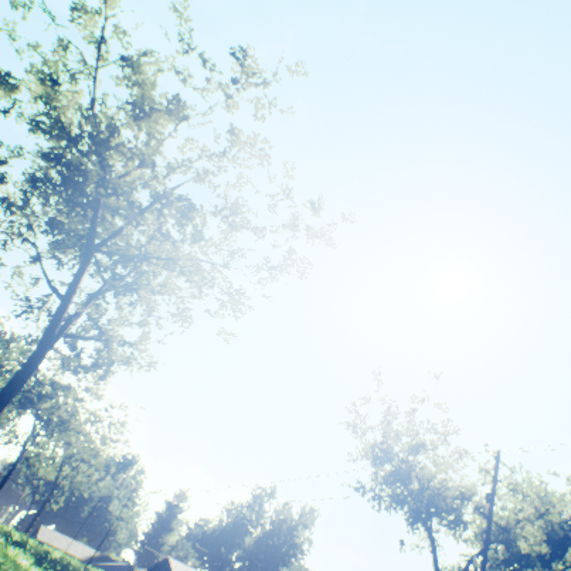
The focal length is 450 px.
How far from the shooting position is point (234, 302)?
19.9m

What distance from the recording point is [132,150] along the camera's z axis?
2067 cm

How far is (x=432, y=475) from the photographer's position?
1048 inches

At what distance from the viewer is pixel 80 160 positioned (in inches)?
783

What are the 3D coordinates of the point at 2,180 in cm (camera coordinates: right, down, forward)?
(-1292, -482, 2323)

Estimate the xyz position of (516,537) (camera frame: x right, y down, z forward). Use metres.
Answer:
(15.09, 16.38, 27.02)

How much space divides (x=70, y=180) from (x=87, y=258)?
3.68m

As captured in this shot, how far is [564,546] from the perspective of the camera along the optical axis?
136 feet

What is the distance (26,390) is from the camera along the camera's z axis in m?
58.2

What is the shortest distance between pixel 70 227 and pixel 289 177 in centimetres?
1270

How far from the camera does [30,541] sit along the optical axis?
71.2 m

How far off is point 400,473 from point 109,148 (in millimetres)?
24594

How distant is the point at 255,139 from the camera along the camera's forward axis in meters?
21.0

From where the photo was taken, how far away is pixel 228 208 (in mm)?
22470

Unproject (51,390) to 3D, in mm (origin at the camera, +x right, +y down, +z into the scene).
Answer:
(-28379, 13130, 59691)
